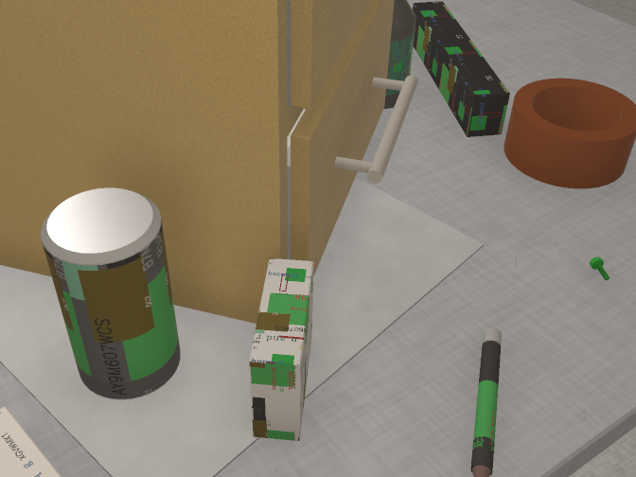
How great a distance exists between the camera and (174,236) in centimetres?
48.9

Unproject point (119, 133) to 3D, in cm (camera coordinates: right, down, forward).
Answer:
(-11.9, -6.3, 44.7)

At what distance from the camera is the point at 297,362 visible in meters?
0.405

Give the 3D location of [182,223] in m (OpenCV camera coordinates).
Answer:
(-0.087, -0.009, 0.480)

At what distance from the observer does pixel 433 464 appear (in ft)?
1.451

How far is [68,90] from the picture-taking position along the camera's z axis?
17.19 inches

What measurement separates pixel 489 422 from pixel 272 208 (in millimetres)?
182

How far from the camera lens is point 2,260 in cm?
55.6

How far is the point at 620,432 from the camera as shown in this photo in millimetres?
483

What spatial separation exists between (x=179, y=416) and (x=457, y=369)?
18.2 centimetres

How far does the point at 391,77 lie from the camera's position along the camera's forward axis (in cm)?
72.9

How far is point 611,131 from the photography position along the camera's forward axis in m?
0.636

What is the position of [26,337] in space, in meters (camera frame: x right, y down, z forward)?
(-0.199, 0.068, 0.506)

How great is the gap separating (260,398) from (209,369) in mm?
75

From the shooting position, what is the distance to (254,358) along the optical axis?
0.406 meters

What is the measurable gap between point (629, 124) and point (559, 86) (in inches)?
3.03

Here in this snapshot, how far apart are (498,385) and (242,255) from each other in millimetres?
181

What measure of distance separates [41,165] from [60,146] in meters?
0.025
